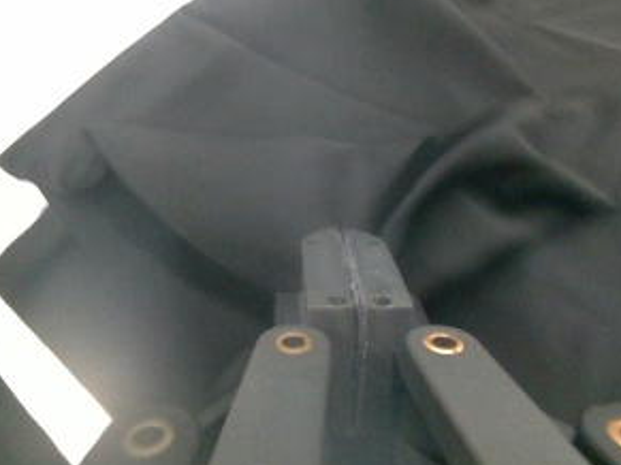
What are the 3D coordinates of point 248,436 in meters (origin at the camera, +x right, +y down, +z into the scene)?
(-0.007, 0.024, 0.053)

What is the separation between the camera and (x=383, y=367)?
8.2 cm

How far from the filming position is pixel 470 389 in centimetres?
6.2

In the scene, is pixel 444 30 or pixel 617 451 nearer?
pixel 617 451

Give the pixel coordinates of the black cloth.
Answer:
(327, 143)

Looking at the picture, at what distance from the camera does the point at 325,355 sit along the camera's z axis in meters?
0.068

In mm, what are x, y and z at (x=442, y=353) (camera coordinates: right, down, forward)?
(20, 18, 70)

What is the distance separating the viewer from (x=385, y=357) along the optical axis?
0.081 meters

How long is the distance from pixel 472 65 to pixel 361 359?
16.9cm

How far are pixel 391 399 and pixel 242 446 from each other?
1.53 inches

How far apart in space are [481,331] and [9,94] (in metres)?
0.225

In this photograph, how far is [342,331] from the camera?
0.081 m

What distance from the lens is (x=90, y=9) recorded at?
234 millimetres

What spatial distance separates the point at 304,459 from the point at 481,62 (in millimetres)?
200

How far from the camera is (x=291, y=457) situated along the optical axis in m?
0.051

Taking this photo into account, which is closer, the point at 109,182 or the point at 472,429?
the point at 472,429

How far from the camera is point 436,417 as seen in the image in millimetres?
62
